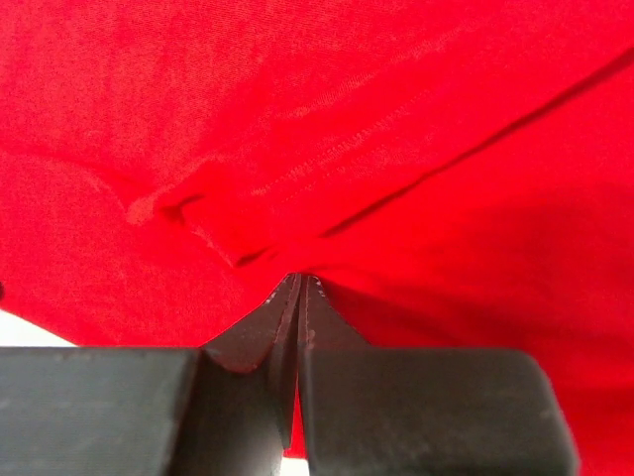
shallower of the point at (139,198) and the point at (534,103) - The point at (534,103)
range to the point at (260,361) - 7 cm
shallower of the point at (509,247) and the point at (152,174) - The point at (509,247)
camera-to-point at (568,68) distance - 10 cm
the point at (415,37) z-depth - 12 cm
